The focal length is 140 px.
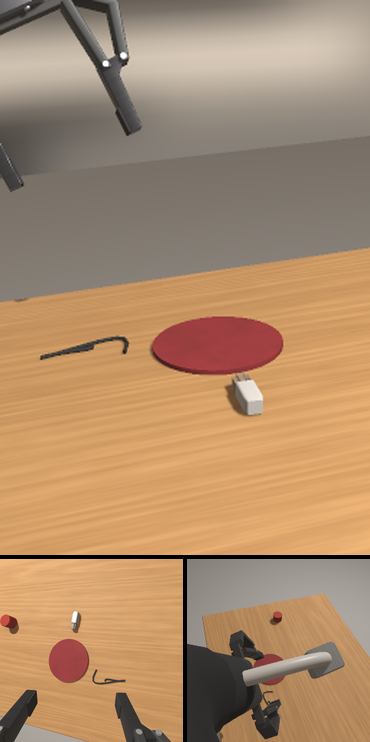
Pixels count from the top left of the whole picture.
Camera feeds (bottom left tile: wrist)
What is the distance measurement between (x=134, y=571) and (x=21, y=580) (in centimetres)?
31.8

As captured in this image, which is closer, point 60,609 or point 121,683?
point 121,683

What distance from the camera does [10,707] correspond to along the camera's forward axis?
0.37m

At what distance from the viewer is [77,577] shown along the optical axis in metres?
0.35

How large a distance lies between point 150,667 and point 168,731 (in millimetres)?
125

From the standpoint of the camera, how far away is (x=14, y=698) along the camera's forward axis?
36.5cm

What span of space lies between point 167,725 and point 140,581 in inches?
11.95

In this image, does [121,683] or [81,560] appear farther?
[81,560]

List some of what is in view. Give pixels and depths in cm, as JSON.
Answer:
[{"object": "plug", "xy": [74, 620], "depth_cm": 32.2}, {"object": "coaster", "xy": [68, 660], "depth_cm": 32.6}, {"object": "cylinder", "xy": [8, 621], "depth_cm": 36.4}]

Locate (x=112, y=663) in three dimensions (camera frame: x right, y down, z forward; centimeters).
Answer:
(4.7, 3.0, 29.9)

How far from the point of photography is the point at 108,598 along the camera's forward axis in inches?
12.48

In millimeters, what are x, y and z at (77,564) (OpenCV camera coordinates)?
(-37, -222, 351)

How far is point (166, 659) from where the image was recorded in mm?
269

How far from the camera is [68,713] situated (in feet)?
1.04

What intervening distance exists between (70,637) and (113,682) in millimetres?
148

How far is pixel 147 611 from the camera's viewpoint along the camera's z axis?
0.29 m

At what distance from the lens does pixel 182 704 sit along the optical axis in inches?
10.00
